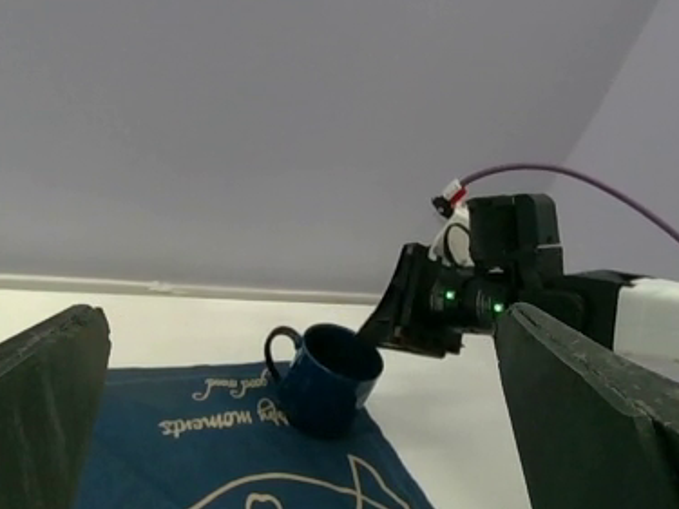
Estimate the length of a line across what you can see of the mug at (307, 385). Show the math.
True span: about 11.0 cm
Edge pixels: (288, 421), (338, 327)
Apparent span = sqrt((338 - 288)^2 + (421 - 327)^2) = 106 px
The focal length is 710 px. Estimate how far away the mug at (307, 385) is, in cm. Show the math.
Distance = focal length * true span / apparent span = 710 * 11.0 / 106 = 73.7 cm
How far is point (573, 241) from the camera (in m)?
1.03
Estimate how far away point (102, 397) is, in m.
0.65
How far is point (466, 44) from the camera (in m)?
0.85
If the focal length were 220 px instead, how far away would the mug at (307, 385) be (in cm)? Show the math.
Distance = focal length * true span / apparent span = 220 * 11.0 / 106 = 22.8 cm
